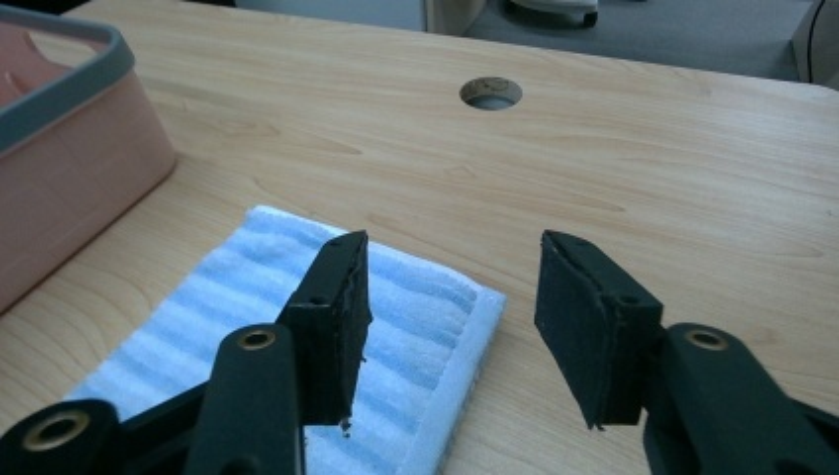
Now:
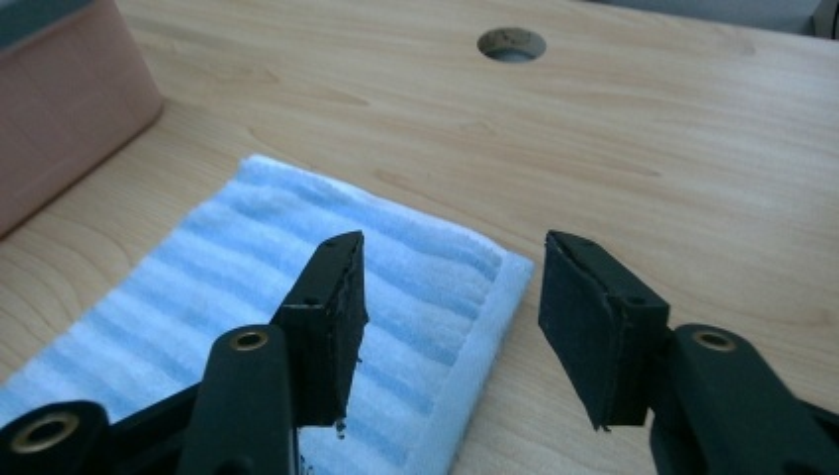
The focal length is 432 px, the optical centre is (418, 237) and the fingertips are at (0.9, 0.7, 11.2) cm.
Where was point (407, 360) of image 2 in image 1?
[396, 386]
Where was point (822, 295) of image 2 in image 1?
[767, 316]
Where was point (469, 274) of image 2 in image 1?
[448, 308]
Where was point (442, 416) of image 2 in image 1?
[426, 434]
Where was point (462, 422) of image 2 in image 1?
[443, 439]
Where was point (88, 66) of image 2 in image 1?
[113, 132]
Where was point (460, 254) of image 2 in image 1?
[440, 290]
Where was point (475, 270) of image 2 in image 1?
[454, 304]
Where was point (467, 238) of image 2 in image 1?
[447, 276]
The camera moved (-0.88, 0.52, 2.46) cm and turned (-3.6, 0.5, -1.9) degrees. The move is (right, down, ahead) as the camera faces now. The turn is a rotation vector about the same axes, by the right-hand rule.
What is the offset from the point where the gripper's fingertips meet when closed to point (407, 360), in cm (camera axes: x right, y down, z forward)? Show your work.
Same point in image 1: (396, 386)
Lens distortion: small
Without the rotation = (396, 386) rotated by (3.6, -0.5, 1.9) degrees = (388, 355)
Shift in x = 388 - 407 = -19 px
Pixels from centre = 388 - 418 = -30 px
Depth = (focal length * move right - pixels from centre * move ahead) / shift = (432 * (-0.88) - (-30) * 2.46) / (-19) = (-380.16 - (-73.8)) / (-19) = -306.36 / (-19) = 16.1 cm
Right of the camera = (x - centre x) * depth / focal length = (407 - 418) * 16.1 / 432 = -0.4 cm
Down from the camera = (y - centre y) * depth / focal length = (360 - 237) * 16.1 / 432 = 4.6 cm
From the fingertips = (right, down, depth) - fingertips = (-0.4, 4.6, 16.1) - (0.9, 0.7, 11.2) = (-1.3, 3.9, 4.9) cm
Between the fingers? no
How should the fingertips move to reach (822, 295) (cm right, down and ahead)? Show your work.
Same point in image 1: (767, 316)
Lens distortion: small
Without the rotation = (767, 316) rotated by (3.6, -0.5, 1.9) degrees = (755, 299)
Shift in x = 755 - 822 = -67 px
Pixels from centre = 755 - 418 = 337 px
Depth = (focal length * move right - pixels from centre * move ahead) / shift = (432 * (-0.88) - 337 * 2.46) / (-67) = (-380.16 - 829.02) / (-67) = -1209.18 / (-67) = 18.0 cm
Right of the camera ~ 17.0 cm
Down from the camera ~ 2.5 cm
From the fingertips = (right, down, depth) - fingertips = (17.0, 2.5, 18.0) - (0.9, 0.7, 11.2) = (16.1, 1.8, 6.8) cm
Between the fingers? no
